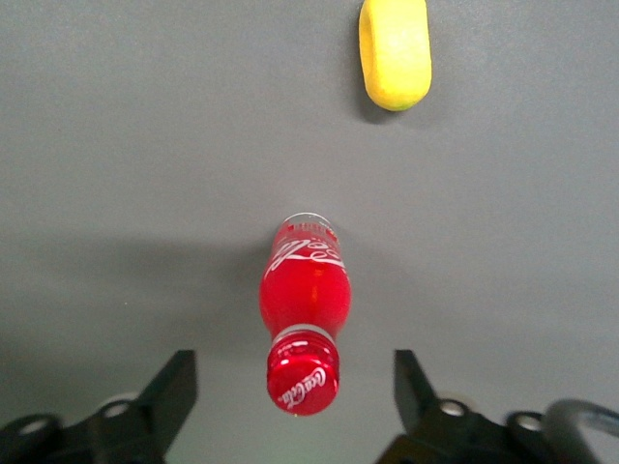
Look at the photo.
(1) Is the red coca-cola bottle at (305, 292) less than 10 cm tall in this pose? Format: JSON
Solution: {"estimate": false}
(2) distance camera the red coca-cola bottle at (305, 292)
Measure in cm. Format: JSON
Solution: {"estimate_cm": 17.7}
